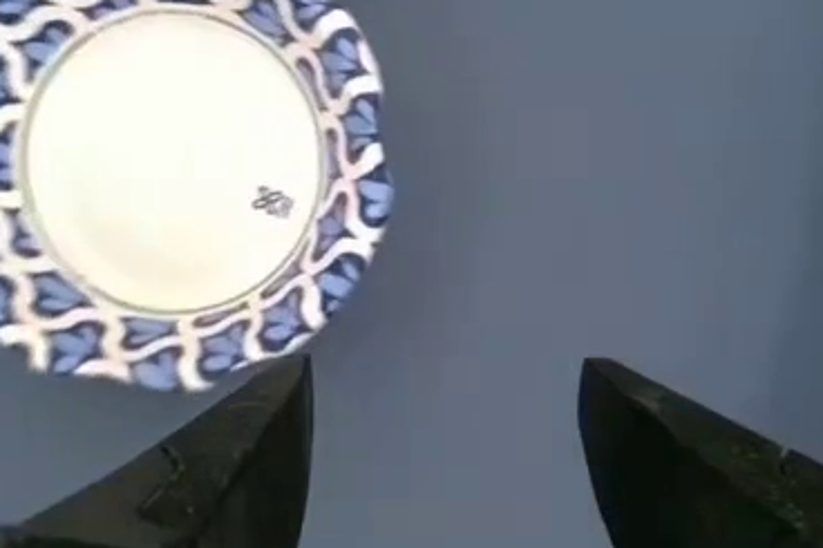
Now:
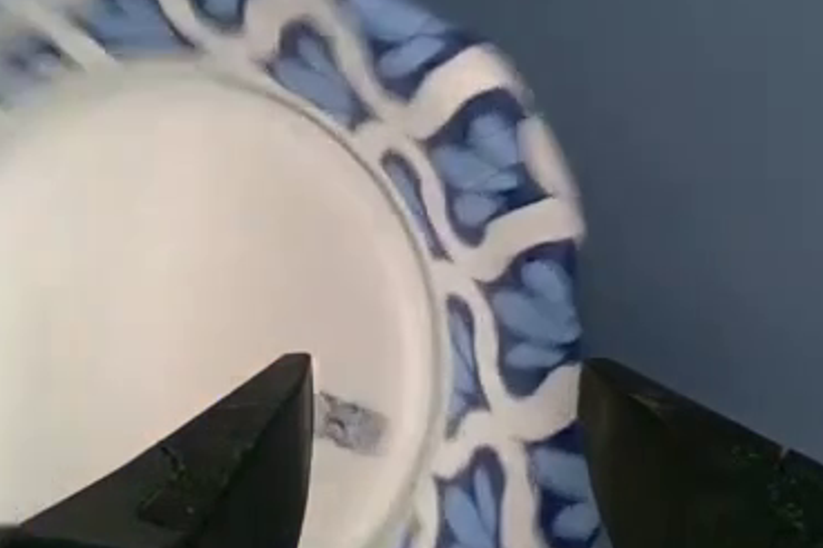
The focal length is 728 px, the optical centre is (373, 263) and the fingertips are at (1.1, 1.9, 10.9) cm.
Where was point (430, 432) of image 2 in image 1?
[316, 201]
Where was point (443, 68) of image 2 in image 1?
[325, 17]
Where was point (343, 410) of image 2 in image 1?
[272, 195]
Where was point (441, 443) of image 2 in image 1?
[321, 203]
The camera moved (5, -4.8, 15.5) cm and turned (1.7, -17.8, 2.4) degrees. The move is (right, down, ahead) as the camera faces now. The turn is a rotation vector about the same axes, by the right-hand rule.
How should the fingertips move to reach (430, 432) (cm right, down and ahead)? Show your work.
Same point in image 1: (316, 201)
Lens distortion: small
With the camera's turn undone = (316, 201) rotated by (-1.7, 17.8, -2.4) degrees = (543, 219)
Shift in y = 219 − 432 = -213 px
Pixels from centre = 219 − 263 = -44 px
Depth = (focal length × move down − pixels from centre × move ahead) ÷ shift = (728 × (-4.8) − (-44) × 15.5) ÷ (-213) = (-3494.4 − (-682)) ÷ (-213) = -2812.4 ÷ (-213) = 13.2 cm
Right of the camera = (x − centre x) × depth ÷ focal length = (430 − 373) × 13.2 ÷ 728 = 1.0 cm
Down from the camera = (y − centre y) × depth ÷ focal length = (432 − 263) × 13.2 ÷ 728 = 3.1 cm
Offset = (right, down, depth) − fingertips = (1.0, 3.1, 13.2) − (1.1, 1.9, 10.9) = (-0.1, 1.2, 2.3) cm
Between the fingers? no
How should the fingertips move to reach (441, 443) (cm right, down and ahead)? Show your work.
Same point in image 1: (321, 203)
Lens distortion: small
With the camera's turn undone = (321, 203) rotated by (-1.7, 17.8, -2.4) degrees = (548, 221)
Shift in y = 221 − 443 = -222 px
Pixels from centre = 221 − 263 = -42 px
Depth = (focal length × move down − pixels from centre × move ahead) ÷ shift = (728 × (-4.8) − (-42) × 15.5) ÷ (-222) = (-3494.4 − (-651)) ÷ (-222) = -2843.4 ÷ (-222) = 12.8 cm
Right of the camera = (x − centre x) × depth ÷ focal length = (441 − 373) × 12.8 ÷ 728 = 1.2 cm
Down from the camera = (y − centre y) × depth ÷ focal length = (443 − 263) × 12.8 ÷ 728 = 3.2 cm
Offset = (right, down, depth) − fingertips = (1.2, 3.2, 12.8) − (1.1, 1.9, 10.9) = (0.1, 1.3, 1.9) cm
Between the fingers? no
